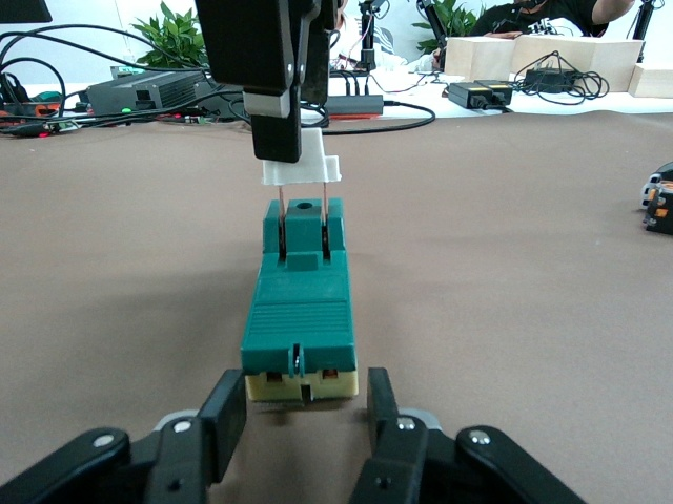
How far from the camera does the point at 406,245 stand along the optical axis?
0.275 m

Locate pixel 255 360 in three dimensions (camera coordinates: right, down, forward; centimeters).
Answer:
(-3.1, 3.9, 15.1)

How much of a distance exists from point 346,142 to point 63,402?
415 millimetres

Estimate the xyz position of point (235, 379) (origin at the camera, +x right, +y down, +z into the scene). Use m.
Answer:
(-0.038, 0.045, 0.148)

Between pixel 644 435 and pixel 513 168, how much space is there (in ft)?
1.012

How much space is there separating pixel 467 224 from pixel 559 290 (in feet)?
0.298

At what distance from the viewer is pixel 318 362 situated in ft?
0.500

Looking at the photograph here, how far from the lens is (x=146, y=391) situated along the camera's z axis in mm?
170

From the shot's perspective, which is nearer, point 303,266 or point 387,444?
point 387,444

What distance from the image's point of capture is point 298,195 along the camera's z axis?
0.358 metres

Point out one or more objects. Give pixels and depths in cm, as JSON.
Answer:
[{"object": "green load switch", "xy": [299, 316], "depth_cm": 16.5}]

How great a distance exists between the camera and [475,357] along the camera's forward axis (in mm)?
182

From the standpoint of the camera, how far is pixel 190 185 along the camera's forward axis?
1.277 ft

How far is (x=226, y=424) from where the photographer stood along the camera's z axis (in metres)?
0.133

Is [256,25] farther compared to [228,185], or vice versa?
[228,185]

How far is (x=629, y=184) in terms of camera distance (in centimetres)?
35.9

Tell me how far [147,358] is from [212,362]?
32 mm

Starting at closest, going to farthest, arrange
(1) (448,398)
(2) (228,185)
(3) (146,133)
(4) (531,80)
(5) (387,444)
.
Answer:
(5) (387,444)
(1) (448,398)
(2) (228,185)
(3) (146,133)
(4) (531,80)
